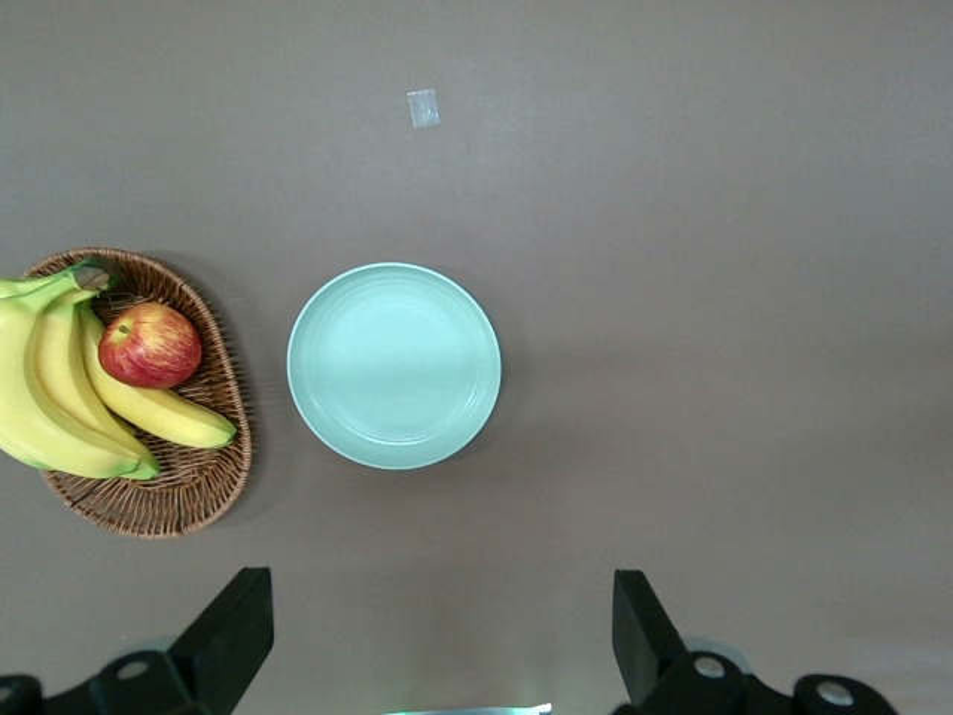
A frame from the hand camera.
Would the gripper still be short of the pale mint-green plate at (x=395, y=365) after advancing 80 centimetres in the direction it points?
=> No.
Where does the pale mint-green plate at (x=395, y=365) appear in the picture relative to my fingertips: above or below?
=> Above.
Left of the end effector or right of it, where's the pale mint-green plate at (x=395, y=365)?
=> Left.
